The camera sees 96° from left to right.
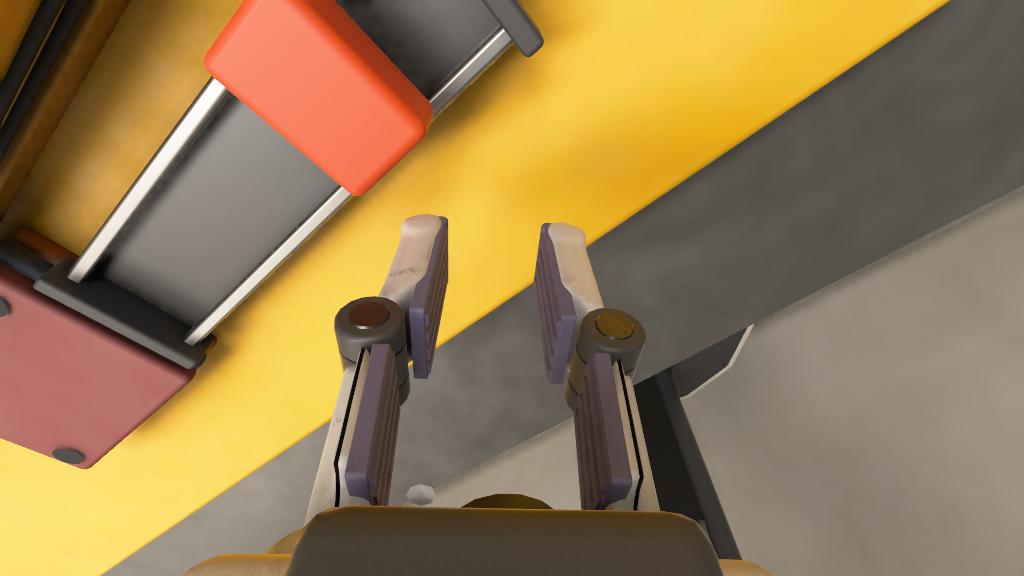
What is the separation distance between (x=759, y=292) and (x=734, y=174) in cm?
8.2

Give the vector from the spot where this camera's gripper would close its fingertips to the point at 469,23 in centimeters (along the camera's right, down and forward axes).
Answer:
(-0.9, -8.9, 2.4)

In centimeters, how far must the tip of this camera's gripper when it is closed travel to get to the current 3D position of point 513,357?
16.8

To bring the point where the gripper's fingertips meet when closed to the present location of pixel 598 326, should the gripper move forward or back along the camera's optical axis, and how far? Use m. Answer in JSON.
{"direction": "back", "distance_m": 0.033}

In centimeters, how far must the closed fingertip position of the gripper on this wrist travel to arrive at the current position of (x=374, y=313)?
4.4

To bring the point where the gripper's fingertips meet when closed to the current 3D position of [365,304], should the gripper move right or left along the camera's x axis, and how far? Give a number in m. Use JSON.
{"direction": "left", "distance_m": 0.027}

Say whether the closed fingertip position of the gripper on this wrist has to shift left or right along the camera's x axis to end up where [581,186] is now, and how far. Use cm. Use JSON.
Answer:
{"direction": "right", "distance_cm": 3.8}

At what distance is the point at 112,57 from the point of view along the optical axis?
6.94 inches

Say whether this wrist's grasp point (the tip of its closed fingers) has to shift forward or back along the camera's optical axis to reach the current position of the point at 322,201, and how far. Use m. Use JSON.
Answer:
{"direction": "forward", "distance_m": 0.055}

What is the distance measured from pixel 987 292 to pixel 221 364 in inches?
60.41

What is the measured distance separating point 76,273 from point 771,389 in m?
1.46

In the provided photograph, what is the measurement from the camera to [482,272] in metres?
0.24

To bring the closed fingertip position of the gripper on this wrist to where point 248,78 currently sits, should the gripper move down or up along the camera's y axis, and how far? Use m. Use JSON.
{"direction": "up", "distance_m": 0.055}

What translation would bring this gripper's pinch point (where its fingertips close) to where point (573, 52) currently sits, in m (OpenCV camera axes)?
(0.029, -0.088, 0.042)

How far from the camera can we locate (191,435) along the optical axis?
0.32 m

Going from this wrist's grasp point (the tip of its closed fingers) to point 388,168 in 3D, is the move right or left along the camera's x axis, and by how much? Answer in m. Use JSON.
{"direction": "left", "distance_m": 0.033}

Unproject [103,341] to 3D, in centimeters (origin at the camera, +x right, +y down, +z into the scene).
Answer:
(-19.6, 2.6, 22.3)

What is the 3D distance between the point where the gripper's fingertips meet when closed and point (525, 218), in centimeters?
9.2

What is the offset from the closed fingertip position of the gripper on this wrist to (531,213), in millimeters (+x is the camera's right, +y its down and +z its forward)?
(15, -33, 84)

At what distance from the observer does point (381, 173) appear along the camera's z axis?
14.6 centimetres
